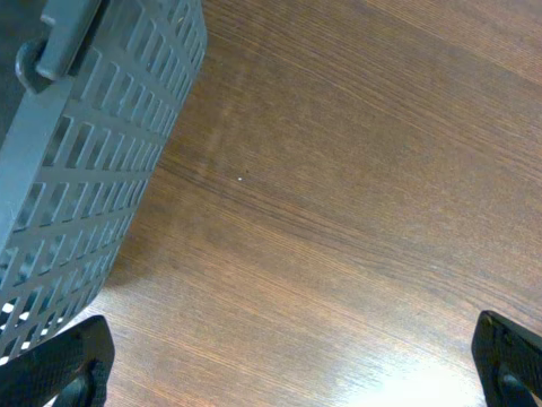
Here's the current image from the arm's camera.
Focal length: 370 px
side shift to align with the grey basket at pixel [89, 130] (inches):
4.8 to the left
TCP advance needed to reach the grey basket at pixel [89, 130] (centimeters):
14.1
